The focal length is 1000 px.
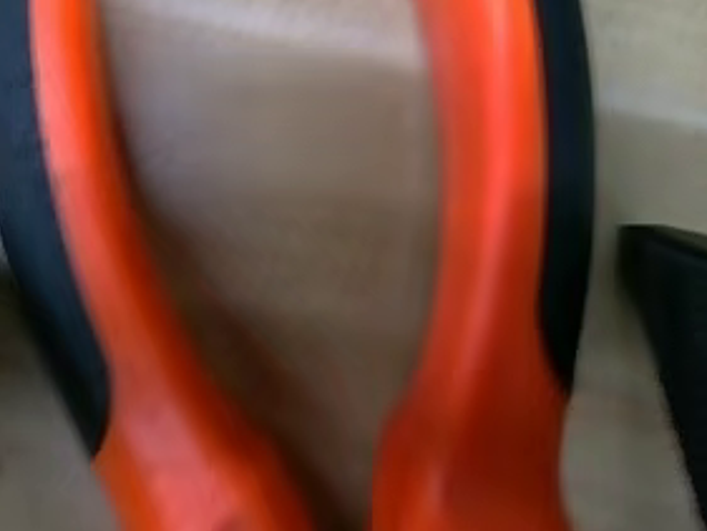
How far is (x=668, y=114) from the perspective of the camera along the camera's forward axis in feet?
0.383

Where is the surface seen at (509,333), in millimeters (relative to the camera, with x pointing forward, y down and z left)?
(94, 6, -14)

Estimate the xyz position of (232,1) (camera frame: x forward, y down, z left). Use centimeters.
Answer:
(10.7, -2.9, 1.3)

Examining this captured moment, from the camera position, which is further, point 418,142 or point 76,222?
point 418,142

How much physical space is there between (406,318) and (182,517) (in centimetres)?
3.3

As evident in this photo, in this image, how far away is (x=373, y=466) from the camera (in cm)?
10.7

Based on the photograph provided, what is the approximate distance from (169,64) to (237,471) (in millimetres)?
44

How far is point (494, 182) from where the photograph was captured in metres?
0.095

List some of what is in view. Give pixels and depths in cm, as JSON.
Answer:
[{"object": "pliers", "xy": [489, 144], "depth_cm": 9.6}]

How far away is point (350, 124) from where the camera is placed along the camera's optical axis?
10.8cm

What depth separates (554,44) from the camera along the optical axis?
98 mm

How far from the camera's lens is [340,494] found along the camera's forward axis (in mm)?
106

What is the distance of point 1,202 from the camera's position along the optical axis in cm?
9.1

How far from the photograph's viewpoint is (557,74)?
9.8cm

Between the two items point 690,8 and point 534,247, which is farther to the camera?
point 690,8

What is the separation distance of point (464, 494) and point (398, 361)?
0.064 ft

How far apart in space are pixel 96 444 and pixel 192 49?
43 millimetres

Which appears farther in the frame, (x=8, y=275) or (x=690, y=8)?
(x=690, y=8)
